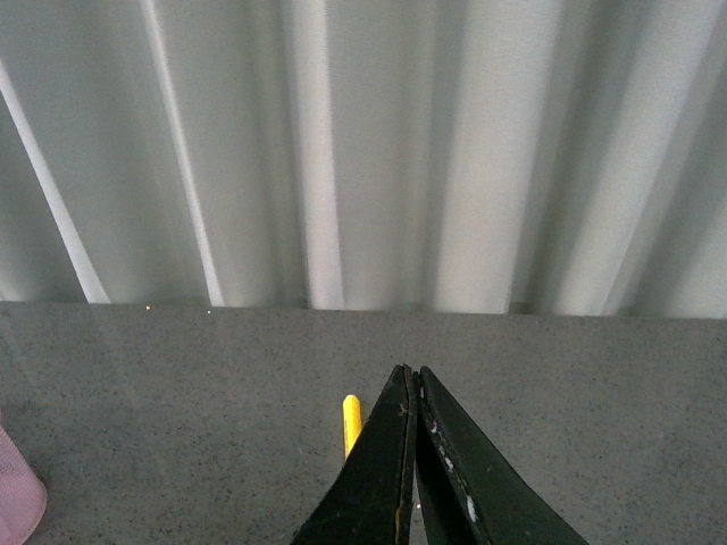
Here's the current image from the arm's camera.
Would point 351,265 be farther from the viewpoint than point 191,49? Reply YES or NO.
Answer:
YES.
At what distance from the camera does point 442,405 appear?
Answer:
Approx. 8.3 cm.
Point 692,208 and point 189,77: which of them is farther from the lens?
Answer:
Point 692,208.
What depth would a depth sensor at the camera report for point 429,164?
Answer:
Approx. 50.6 cm.
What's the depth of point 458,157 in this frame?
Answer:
Approx. 47.9 cm.
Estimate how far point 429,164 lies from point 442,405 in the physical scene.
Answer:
Approx. 45.3 cm.
